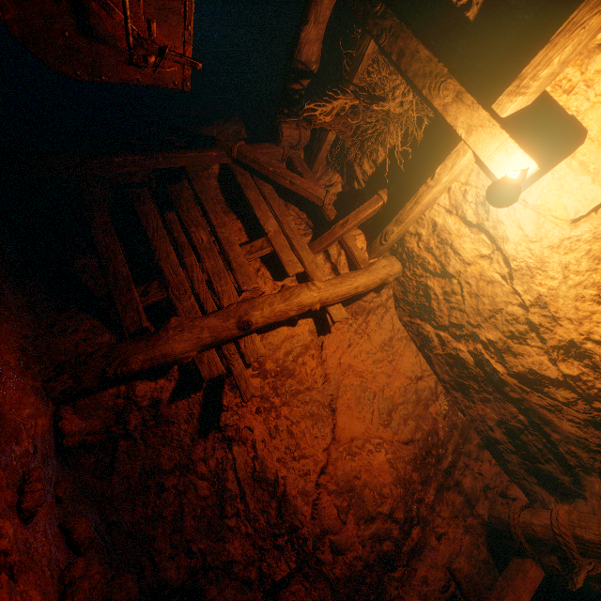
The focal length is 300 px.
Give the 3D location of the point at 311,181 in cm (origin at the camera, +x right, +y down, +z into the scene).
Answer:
(17, -190, 480)

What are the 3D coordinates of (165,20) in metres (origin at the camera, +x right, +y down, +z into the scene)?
(-0.81, -1.68, 1.80)

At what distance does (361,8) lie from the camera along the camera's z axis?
134 inches

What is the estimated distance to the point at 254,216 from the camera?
471 cm

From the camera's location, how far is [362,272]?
4.20 m

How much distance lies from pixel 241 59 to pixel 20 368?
22.4 ft

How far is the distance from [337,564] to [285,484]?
91cm

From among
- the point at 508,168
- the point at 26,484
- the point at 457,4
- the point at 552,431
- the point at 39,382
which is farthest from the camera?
the point at 552,431

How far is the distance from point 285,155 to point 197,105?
2189 mm

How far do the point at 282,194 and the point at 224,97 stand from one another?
8.64 feet

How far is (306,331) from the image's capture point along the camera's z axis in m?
4.07

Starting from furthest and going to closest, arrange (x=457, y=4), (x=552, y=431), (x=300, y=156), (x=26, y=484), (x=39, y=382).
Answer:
1. (x=300, y=156)
2. (x=552, y=431)
3. (x=457, y=4)
4. (x=39, y=382)
5. (x=26, y=484)

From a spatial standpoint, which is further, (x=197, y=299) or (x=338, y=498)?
(x=197, y=299)

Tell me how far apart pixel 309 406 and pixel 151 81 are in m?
3.52

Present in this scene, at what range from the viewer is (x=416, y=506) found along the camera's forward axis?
11.9 feet

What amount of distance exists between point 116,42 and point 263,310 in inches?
93.1

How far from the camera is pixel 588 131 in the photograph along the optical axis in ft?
8.41

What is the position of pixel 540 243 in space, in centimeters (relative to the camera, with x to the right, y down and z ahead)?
(240, -57, 301)

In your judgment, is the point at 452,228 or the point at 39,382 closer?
the point at 39,382

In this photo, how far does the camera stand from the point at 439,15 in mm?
3217

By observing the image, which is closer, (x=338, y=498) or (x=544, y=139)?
(x=544, y=139)

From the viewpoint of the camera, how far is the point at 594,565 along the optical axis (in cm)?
293

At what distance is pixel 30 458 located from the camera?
1938mm
